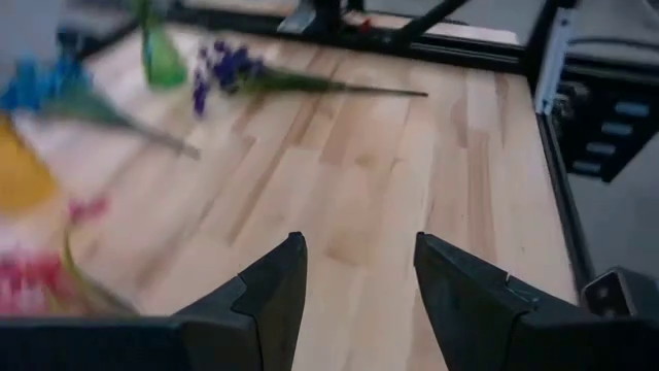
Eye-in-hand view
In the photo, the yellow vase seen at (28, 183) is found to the left of the gripper.
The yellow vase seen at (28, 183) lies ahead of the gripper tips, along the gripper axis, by 0.223 m.
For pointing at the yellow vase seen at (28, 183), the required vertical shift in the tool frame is down.
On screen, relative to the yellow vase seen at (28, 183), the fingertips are lower.
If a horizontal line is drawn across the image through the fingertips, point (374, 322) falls below it.
